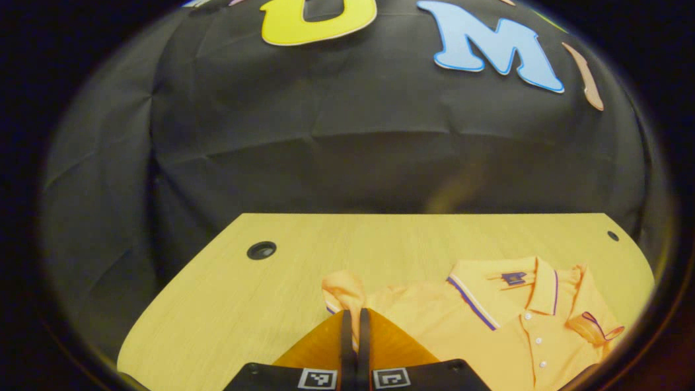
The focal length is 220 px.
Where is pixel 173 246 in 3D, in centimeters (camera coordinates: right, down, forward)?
(-75.0, 21.5, 65.3)

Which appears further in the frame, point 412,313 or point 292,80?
point 292,80

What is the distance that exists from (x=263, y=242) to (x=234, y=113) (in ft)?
1.297

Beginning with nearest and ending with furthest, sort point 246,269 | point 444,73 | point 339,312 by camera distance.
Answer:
point 339,312 → point 246,269 → point 444,73

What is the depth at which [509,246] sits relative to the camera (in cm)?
28.0

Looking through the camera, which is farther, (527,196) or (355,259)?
(527,196)

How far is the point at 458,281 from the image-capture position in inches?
8.77

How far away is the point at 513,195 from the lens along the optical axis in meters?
0.397

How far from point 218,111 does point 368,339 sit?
646 mm

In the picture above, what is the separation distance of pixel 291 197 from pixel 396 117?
1.087 feet

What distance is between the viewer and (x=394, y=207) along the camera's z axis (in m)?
0.482

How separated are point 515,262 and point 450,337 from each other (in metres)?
0.172

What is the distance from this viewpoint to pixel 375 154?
0.449 metres

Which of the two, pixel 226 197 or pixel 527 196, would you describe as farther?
pixel 226 197

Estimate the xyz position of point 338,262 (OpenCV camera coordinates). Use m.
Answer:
(-0.014, 0.113, 0.302)

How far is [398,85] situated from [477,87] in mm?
177

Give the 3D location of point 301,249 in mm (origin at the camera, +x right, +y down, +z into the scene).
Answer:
(-79, 102, 342)

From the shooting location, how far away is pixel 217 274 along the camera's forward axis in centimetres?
27.6

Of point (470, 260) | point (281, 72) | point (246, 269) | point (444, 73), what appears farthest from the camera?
point (281, 72)

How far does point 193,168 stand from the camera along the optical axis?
53.8 centimetres

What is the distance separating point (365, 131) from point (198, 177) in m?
0.522

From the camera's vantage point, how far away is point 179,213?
601mm

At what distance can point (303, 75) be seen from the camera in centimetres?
42.1
